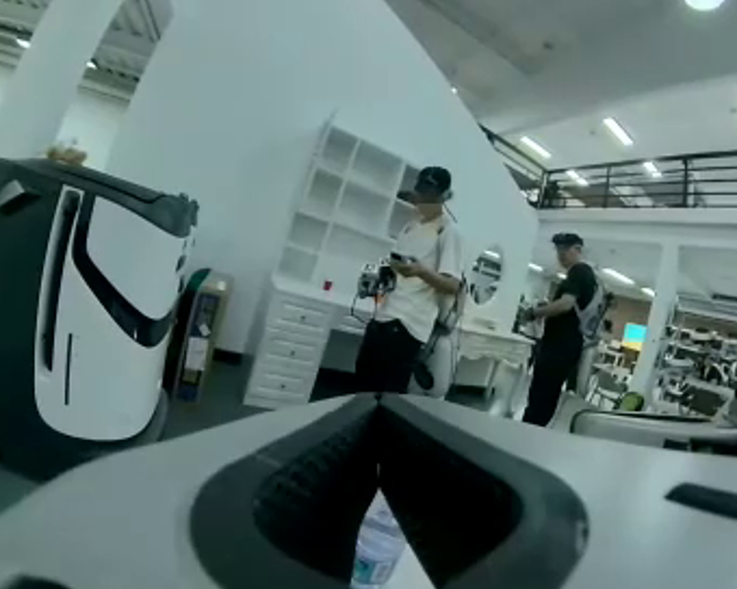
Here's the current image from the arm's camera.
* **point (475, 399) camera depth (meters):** 3.2
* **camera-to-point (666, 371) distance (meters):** 3.4
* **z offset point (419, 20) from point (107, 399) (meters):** 4.0
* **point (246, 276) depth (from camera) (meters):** 2.3
